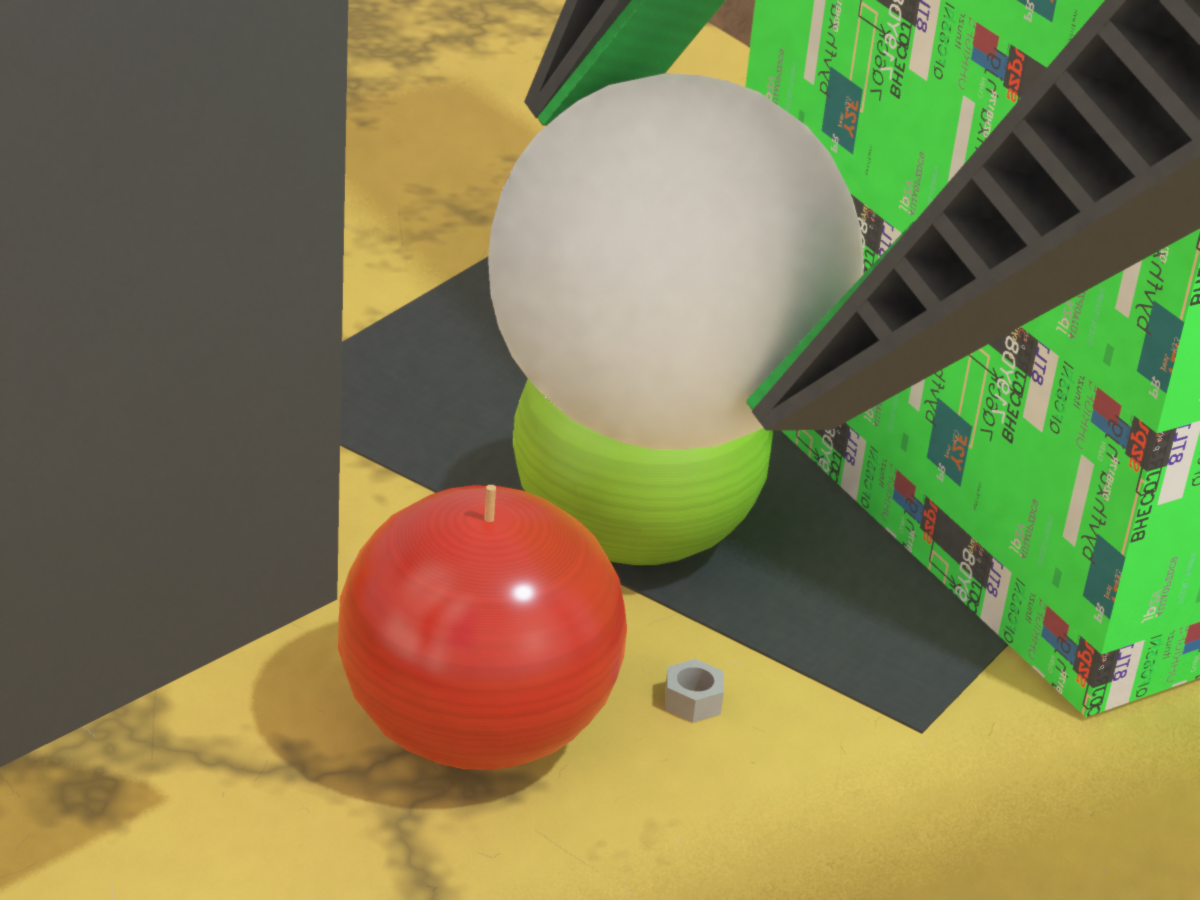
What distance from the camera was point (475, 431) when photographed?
30.75 inches

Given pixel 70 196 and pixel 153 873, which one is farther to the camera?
pixel 153 873

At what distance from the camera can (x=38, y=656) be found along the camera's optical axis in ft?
1.670

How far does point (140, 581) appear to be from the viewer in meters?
0.521

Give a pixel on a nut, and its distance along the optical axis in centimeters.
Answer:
[696,681], 67.9 centimeters

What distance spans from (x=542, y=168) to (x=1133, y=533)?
35.6 centimetres

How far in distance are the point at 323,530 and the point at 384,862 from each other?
10.4 centimetres

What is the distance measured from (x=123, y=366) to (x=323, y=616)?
0.218 m

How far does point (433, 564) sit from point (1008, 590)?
0.188 meters

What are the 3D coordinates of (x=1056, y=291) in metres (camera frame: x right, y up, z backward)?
(0.061, 0.021, -0.313)

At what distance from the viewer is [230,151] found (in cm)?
48.3

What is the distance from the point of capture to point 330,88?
495mm

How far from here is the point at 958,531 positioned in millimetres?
716

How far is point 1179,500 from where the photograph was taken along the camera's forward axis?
2.125ft

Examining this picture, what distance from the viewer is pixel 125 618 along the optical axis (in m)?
0.523

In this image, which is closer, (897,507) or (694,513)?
(694,513)

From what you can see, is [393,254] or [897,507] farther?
[393,254]

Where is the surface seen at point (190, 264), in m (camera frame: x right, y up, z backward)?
(-0.085, 0.038, -0.489)
